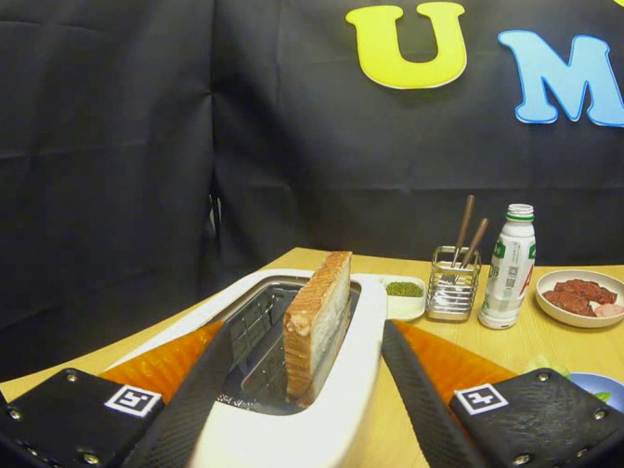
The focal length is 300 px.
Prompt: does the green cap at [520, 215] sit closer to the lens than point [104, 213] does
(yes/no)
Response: yes

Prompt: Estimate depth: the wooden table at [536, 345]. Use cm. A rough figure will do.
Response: That's 30 cm.

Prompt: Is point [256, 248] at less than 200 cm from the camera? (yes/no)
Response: yes

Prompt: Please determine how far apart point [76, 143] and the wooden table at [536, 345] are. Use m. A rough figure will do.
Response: approx 0.98 m

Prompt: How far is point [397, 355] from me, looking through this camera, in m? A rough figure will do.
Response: That's 0.12 m.

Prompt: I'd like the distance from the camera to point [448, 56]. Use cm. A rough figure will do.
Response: I'd estimate 58 cm.

